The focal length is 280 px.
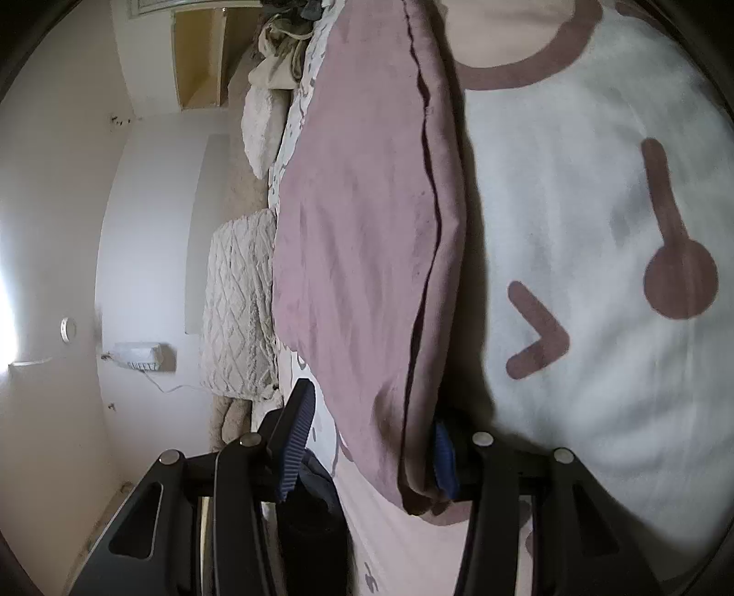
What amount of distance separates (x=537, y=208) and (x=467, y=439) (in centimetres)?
7.0

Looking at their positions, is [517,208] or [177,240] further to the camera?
[177,240]

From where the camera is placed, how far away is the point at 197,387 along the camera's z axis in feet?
3.86

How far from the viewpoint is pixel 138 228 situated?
3.529 feet

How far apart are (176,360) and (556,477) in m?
1.47

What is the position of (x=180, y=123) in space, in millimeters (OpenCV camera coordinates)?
(-1129, -1170, 1154)

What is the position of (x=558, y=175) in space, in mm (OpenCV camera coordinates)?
(50, -36, 53)

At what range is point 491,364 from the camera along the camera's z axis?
0.271 feet

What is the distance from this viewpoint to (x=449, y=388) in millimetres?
103

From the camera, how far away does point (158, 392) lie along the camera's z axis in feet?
3.57

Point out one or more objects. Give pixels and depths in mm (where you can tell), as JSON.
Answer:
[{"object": "folded mauve cloth garment", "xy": [367, 239]}, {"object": "yellowish wooden shelf box", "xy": [200, 55]}, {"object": "fluffy white pillow", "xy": [264, 119], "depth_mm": 660}]

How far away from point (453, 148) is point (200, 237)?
1.45 meters

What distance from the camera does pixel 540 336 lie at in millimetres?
64

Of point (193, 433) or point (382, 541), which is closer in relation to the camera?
point (382, 541)

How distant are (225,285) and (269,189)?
42.1cm

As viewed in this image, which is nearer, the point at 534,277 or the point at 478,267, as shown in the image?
the point at 534,277

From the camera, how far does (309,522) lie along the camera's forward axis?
0.25 m

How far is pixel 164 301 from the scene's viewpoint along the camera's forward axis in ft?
3.73
